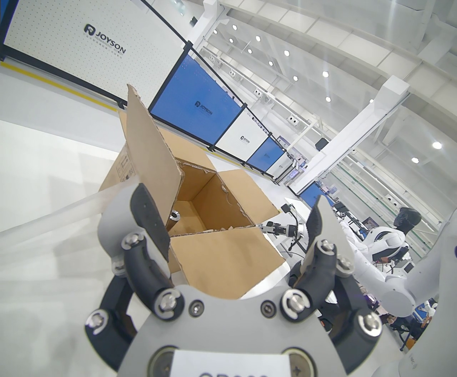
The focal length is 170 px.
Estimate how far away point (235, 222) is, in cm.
53.4
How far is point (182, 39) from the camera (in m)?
1.941
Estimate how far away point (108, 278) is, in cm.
29.5
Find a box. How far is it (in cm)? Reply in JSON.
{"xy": [222, 254], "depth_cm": 29.7}
